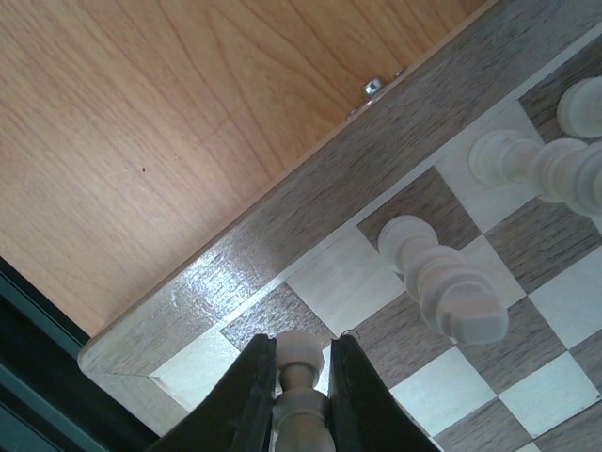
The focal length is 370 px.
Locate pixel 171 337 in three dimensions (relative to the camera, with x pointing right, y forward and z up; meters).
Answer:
(-0.047, 0.132, -0.040)

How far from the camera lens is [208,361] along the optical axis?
5.31 inches

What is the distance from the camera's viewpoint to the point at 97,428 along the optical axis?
182 mm

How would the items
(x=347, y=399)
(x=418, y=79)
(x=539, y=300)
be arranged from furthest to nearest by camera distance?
(x=539, y=300), (x=418, y=79), (x=347, y=399)

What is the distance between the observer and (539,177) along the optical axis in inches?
3.30

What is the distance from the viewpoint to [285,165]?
139mm

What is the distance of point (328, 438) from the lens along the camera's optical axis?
2.79 inches

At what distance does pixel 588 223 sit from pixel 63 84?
18.7 centimetres

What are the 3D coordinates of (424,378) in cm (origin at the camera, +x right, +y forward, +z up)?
(4.7, 13.8, -5.8)

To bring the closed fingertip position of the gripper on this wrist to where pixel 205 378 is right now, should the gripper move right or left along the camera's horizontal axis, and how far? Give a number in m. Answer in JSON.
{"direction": "left", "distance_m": 0.037}

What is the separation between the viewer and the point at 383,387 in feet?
0.22

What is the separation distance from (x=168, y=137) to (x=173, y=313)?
64mm

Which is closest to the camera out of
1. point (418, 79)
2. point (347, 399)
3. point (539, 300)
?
point (347, 399)

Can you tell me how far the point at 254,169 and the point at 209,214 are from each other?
0.03 metres

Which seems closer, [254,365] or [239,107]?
[254,365]

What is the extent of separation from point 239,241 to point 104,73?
0.251 ft

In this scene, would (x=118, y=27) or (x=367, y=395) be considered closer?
(x=367, y=395)

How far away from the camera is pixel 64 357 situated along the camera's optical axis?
0.18 metres

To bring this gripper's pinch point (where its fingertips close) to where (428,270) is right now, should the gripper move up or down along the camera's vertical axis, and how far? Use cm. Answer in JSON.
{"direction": "up", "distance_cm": 2.3}

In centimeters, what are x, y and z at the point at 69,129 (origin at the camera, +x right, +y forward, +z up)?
(-8.5, 13.4, 3.5)

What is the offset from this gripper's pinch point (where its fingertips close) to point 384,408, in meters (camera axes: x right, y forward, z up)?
(0.013, -0.035, 0.004)

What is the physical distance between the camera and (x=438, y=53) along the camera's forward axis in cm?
10.7

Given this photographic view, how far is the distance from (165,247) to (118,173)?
0.108ft

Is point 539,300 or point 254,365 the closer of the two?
point 254,365

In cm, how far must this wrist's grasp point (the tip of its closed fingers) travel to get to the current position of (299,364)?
0.7

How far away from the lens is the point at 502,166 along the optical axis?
10.1 cm

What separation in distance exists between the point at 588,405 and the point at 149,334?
170 mm
